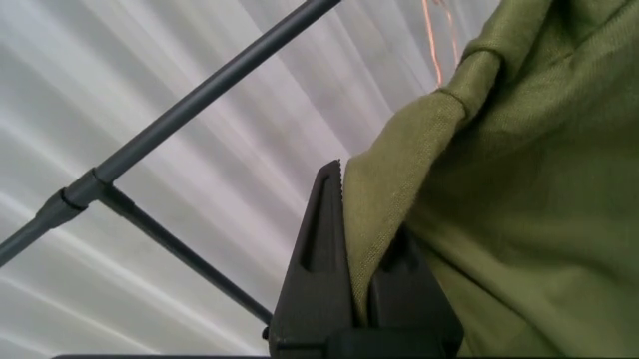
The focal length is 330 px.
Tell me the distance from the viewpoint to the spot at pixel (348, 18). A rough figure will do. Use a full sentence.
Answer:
Along the camera's viewing axis, the spot at pixel (348, 18) is 100 cm out.
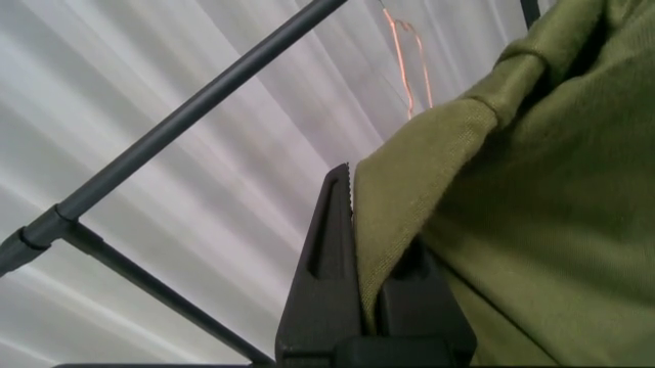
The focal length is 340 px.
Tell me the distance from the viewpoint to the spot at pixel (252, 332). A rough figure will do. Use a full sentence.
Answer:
Along the camera's viewing axis, the spot at pixel (252, 332) is 128 cm out.
